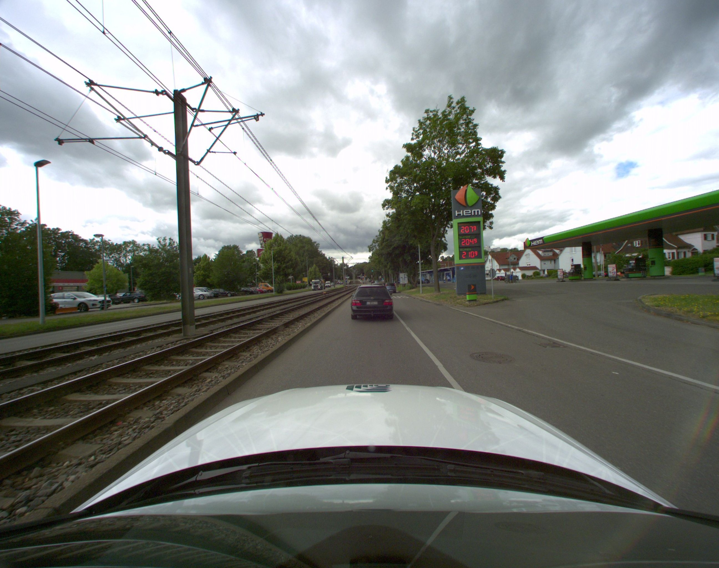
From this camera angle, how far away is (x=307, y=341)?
722 centimetres

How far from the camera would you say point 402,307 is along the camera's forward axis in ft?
54.8

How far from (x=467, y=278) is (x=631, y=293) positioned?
27.3ft

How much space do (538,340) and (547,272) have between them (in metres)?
82.8

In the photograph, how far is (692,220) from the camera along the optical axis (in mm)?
20889

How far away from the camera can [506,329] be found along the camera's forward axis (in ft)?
27.7

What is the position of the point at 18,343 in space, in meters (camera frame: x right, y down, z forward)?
(-12.50, 2.17, 9.71)

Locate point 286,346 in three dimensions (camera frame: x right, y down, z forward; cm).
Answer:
(-185, 151, 637)

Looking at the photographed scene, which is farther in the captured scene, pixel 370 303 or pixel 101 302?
pixel 101 302

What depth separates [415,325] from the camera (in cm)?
965

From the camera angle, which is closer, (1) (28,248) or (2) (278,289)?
(1) (28,248)

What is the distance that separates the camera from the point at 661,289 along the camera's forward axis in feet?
47.3

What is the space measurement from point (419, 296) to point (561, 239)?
18099 millimetres

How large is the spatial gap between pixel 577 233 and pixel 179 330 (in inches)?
1331

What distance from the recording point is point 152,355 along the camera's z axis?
6000 mm

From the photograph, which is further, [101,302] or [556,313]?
[101,302]

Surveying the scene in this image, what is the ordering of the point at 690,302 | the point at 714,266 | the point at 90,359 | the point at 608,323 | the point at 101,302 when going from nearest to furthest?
the point at 90,359 → the point at 608,323 → the point at 690,302 → the point at 714,266 → the point at 101,302

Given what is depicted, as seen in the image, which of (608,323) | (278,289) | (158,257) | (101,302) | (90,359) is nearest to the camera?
(90,359)

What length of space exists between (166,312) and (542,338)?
2415cm

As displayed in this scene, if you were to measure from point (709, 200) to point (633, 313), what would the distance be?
1522 cm

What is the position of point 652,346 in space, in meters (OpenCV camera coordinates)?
(6.07, 1.34, 5.67)

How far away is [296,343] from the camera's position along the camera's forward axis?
7062 millimetres

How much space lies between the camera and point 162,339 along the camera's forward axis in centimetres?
798
